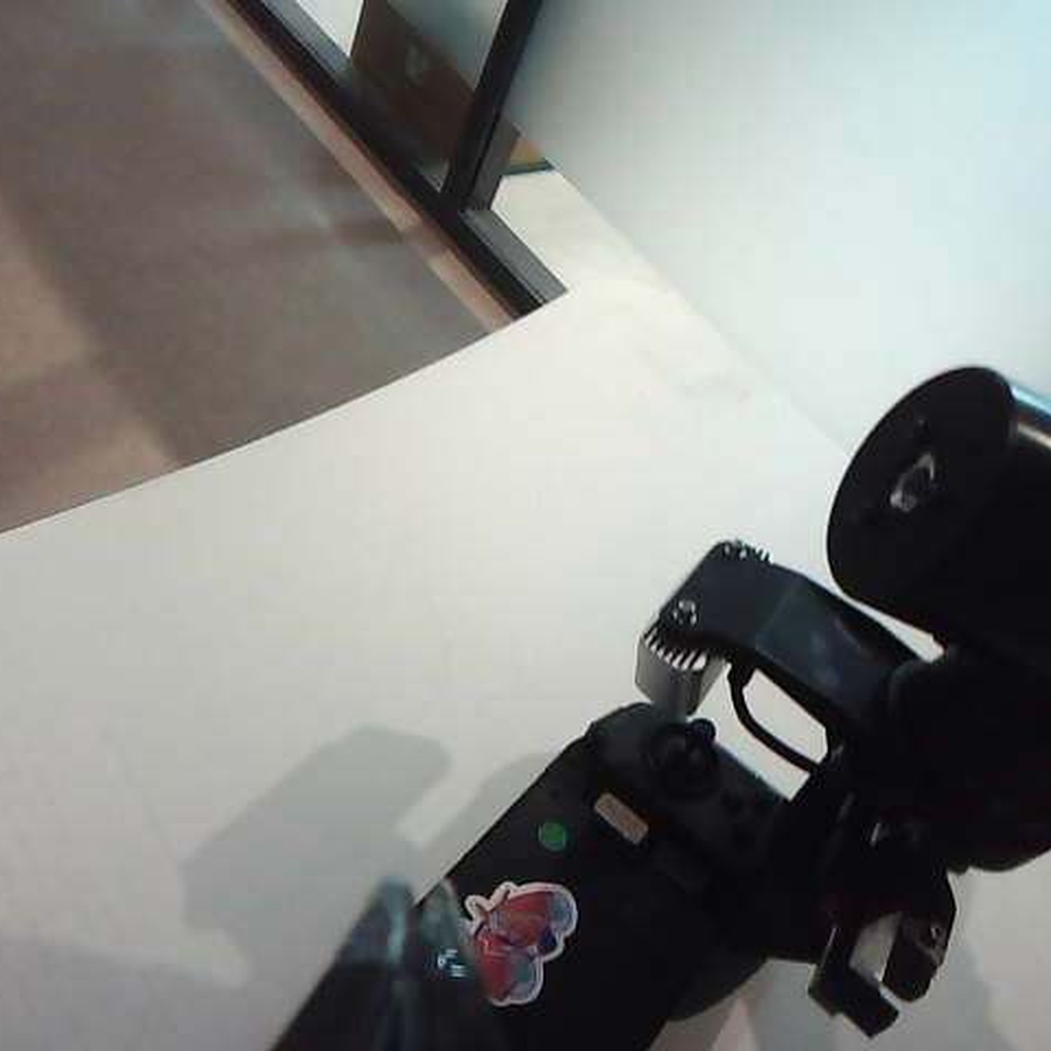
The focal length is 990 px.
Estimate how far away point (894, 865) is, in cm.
29.7
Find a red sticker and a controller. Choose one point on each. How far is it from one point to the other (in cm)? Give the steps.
Red sticker: pixel (520, 936), depth ~ 31.8 cm
Controller: pixel (605, 918), depth ~ 33.0 cm
Difference in the image plane ~ 2.8 cm
Depth difference = 33.0 - 31.8 = 1.2 cm
Distance = sqrt(difference in the image plane**2 + depth difference**2) = sqrt(2.8**2 + 1.2**2) = 3.0 cm
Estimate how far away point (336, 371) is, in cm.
155.8
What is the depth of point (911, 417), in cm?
25.8
